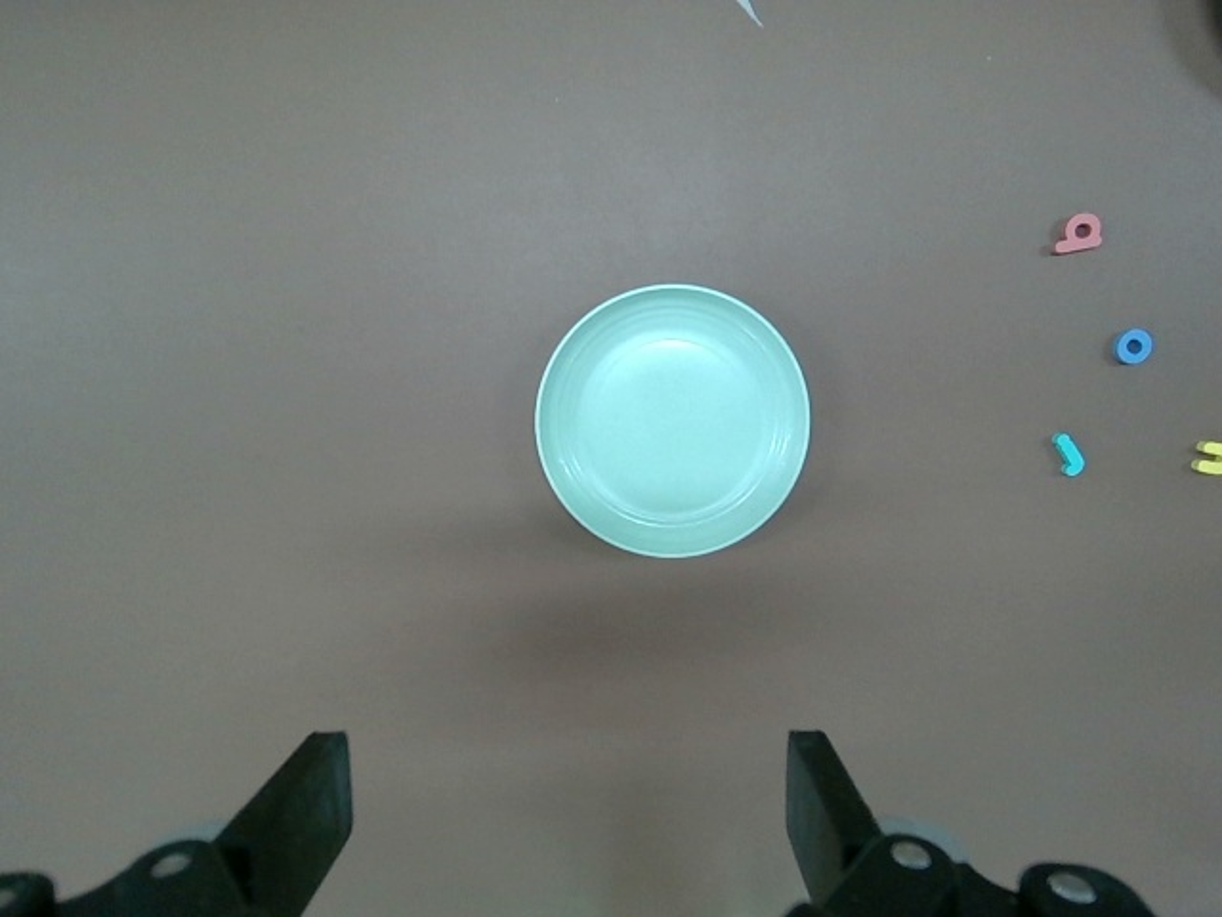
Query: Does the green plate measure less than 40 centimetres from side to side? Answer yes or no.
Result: Yes.
